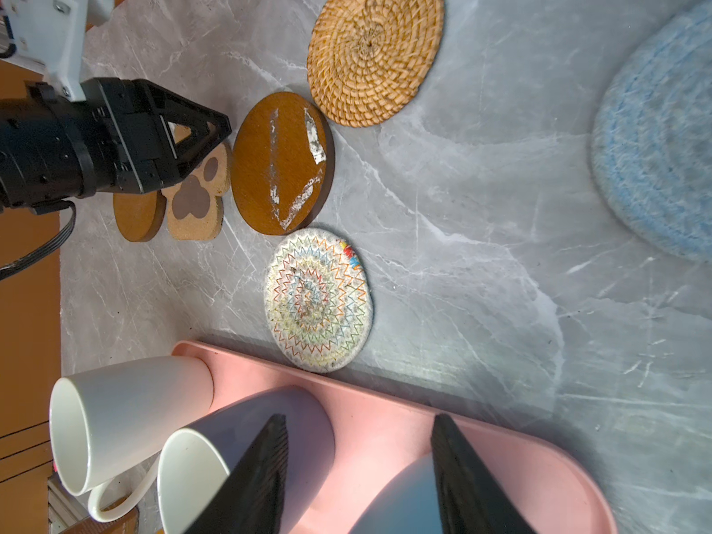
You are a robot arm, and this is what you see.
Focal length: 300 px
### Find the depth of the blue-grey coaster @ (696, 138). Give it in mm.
~124 millimetres

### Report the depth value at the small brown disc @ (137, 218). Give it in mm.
~370 millimetres

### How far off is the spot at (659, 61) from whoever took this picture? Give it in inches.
~5.1 inches

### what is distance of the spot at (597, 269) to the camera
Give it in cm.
~14.7 centimetres

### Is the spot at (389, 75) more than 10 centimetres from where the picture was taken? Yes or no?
yes

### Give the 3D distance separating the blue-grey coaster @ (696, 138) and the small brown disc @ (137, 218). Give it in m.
~0.480 metres

